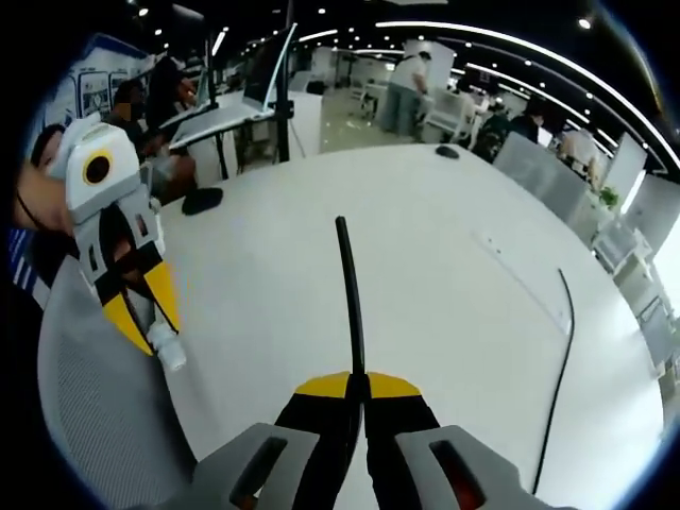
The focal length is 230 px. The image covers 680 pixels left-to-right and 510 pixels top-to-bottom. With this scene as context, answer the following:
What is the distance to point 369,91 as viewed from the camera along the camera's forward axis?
3.375m

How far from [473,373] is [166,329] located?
32.0 cm

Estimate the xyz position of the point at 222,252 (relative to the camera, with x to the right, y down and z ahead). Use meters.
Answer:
(-0.205, -0.020, 0.321)

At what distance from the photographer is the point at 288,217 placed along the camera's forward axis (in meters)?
0.389

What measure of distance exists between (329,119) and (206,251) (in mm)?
3922

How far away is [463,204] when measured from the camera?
0.498 m

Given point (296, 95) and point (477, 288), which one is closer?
point (477, 288)

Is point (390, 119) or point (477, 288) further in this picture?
point (390, 119)

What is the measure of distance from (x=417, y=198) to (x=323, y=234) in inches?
9.77

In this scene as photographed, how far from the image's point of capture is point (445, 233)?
0.410 m

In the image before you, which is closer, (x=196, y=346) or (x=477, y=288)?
(x=196, y=346)

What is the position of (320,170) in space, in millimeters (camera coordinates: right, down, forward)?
(-74, -234, 521)

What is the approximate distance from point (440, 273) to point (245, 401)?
1.062ft

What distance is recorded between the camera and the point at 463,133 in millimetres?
2256

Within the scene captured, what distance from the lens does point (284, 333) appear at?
25.1 cm

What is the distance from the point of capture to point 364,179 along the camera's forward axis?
513 millimetres

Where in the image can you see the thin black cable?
(351,298)

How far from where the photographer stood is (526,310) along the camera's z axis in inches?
11.93
